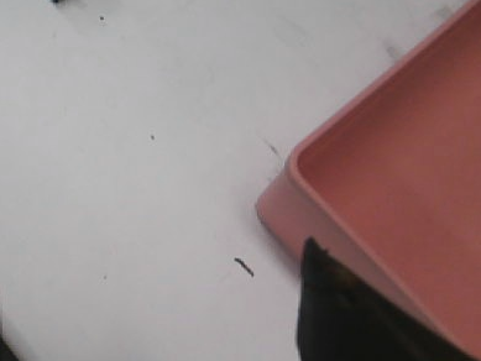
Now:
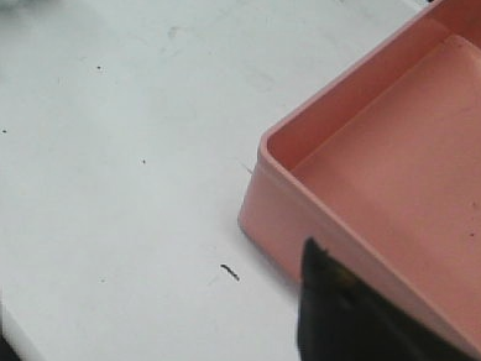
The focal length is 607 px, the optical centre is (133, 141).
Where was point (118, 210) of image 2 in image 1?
[122, 197]
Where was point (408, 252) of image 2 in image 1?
[443, 247]
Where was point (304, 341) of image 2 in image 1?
on the gripper
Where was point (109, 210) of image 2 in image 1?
[112, 197]
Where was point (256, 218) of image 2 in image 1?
[277, 220]
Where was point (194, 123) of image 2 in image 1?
[211, 88]
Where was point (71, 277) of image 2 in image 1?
[70, 276]
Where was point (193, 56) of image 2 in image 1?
[213, 1]
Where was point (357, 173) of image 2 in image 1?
[395, 152]
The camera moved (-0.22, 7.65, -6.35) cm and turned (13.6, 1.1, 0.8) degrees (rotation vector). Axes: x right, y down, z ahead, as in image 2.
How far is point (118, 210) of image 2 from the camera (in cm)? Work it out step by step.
Same point in image 1: (122, 197)
Lens distortion: small
With the camera's turn undone = (122, 197) rotated by (-13.6, -1.1, -0.8) degrees = (111, 349)
Parallax in y = 349 - 210 = 139 px
Pixels from centre = 349 - 141 = 208 px
Depth = (focal length × move down - pixels from centre × move ahead) / parallax = (607 × 7.65 - 208 × (-6.35)) / 139 = (4643.55 - (-1320.8)) / 139 = 5964.35 / 139 = 42.9 cm
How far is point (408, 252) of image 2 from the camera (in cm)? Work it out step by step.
Same point in image 1: (443, 247)
Lens distortion: small
With the camera's turn undone = (443, 247) rotated by (-13.6, -1.1, -0.8) degrees = (453, 398)
Parallax in y = 398 - 252 = 146 px
Pixels from centre = 398 - 141 = 257 px
Depth = (focal length × move down - pixels from centre × move ahead) / parallax = (607 × 7.65 - 257 × (-6.35)) / 146 = (4643.55 - (-1631.95)) / 146 = 6275.5 / 146 = 43.0 cm
